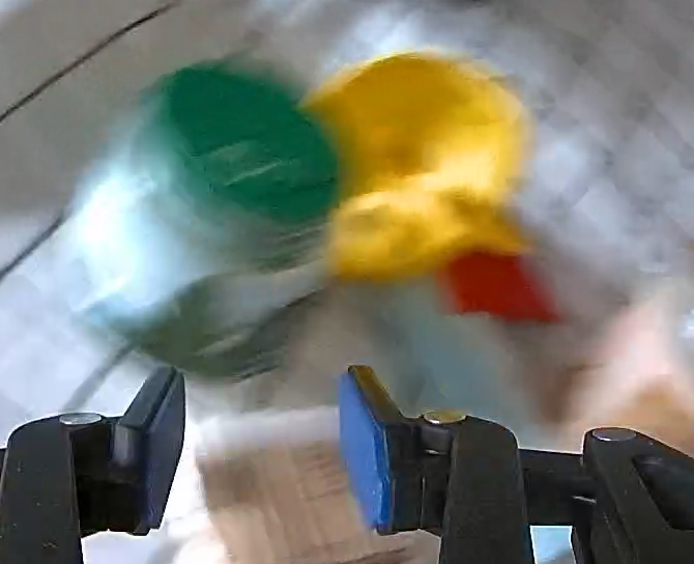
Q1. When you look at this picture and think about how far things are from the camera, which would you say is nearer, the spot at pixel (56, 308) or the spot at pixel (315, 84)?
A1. The spot at pixel (56, 308).

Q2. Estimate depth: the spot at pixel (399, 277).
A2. Approximately 30.4 centimetres.

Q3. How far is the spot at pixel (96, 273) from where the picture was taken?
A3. Approximately 20.5 centimetres.

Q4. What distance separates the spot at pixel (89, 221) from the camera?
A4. Approximately 20.5 centimetres.

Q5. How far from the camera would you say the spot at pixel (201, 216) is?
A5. Approximately 19.0 centimetres.

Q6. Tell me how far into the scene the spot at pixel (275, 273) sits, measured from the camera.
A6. Approximately 20.4 centimetres.

